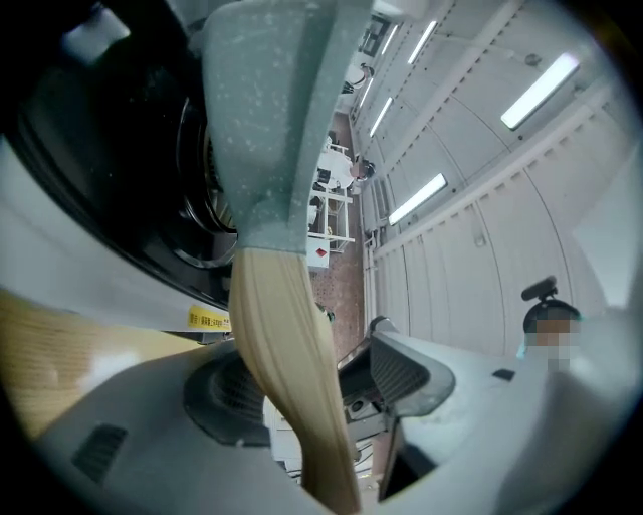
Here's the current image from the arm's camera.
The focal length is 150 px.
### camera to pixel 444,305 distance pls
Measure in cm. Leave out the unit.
175.3

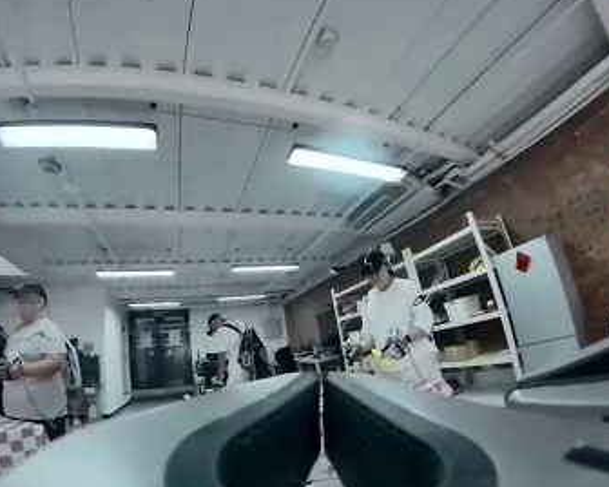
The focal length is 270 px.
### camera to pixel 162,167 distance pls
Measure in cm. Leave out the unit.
256.0

